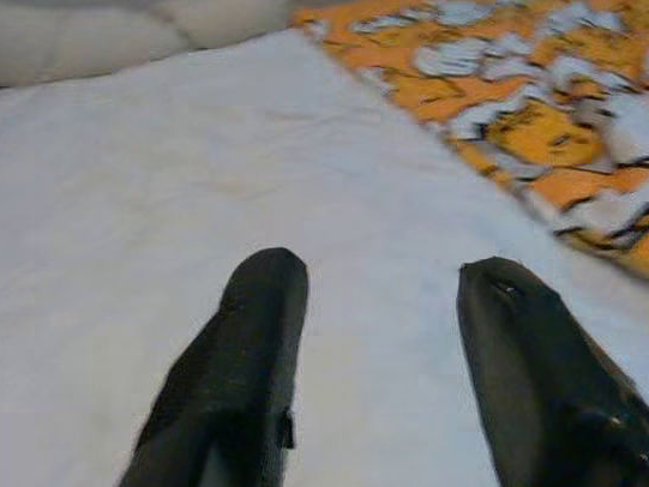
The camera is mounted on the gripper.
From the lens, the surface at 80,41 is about 99 cm away.
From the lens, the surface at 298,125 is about 65 cm away.
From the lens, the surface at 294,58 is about 90 cm away.
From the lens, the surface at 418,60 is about 78 cm away.
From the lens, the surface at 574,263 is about 37 cm away.
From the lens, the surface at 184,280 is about 42 cm away.
